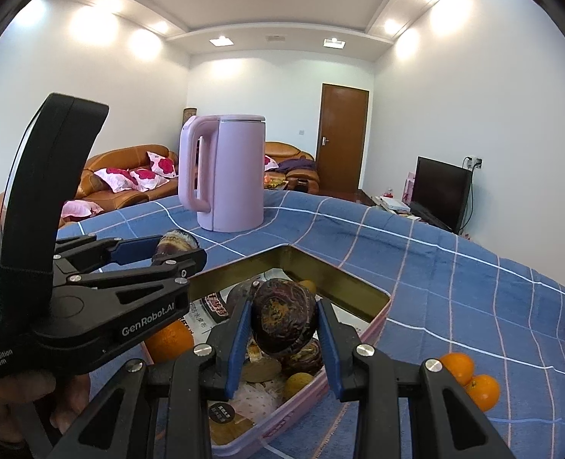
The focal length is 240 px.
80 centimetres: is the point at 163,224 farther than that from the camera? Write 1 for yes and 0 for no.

0

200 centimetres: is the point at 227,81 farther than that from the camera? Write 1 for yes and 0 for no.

1

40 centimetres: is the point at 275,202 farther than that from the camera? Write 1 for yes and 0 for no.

1

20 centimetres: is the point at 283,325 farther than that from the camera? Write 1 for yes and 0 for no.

0

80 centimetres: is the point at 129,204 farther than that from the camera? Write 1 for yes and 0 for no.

1

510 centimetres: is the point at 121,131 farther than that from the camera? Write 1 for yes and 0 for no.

0

